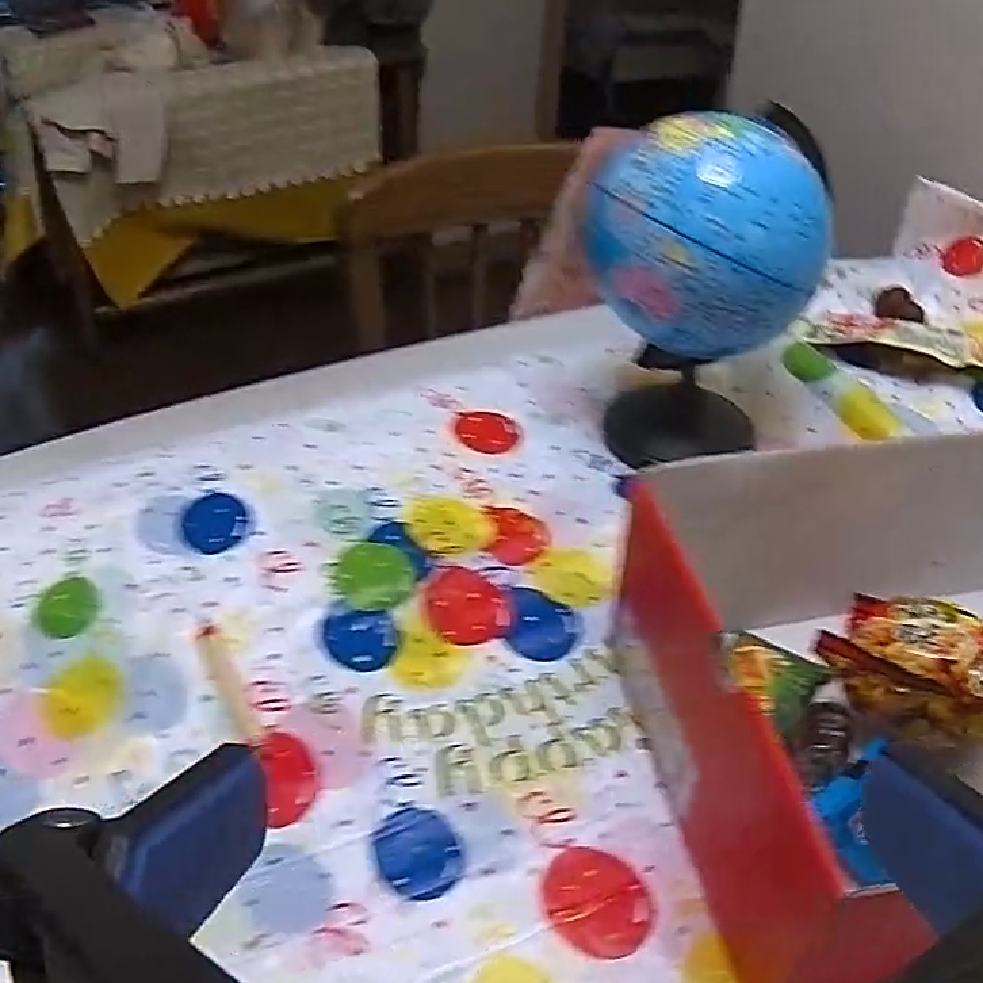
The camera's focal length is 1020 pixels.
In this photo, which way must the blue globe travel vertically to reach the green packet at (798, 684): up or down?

down

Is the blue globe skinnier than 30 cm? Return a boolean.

true

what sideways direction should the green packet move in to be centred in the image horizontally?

left

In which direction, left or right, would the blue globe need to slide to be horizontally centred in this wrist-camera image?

left

